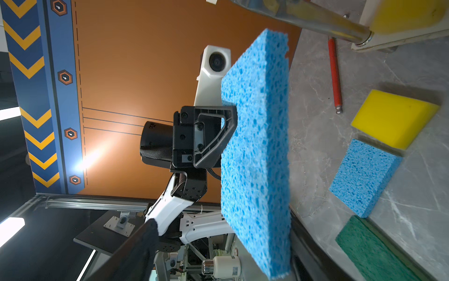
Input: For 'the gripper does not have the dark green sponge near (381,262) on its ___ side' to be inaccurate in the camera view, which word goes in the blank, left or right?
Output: right
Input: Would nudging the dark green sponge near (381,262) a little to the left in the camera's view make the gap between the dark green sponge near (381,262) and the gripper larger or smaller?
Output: smaller
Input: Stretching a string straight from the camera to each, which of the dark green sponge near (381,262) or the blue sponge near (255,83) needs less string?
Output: the blue sponge
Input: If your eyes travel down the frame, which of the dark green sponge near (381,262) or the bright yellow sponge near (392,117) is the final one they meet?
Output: the dark green sponge
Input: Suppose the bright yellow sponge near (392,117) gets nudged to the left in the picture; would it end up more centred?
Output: yes
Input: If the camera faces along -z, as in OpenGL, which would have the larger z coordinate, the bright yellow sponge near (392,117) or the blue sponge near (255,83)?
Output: the blue sponge
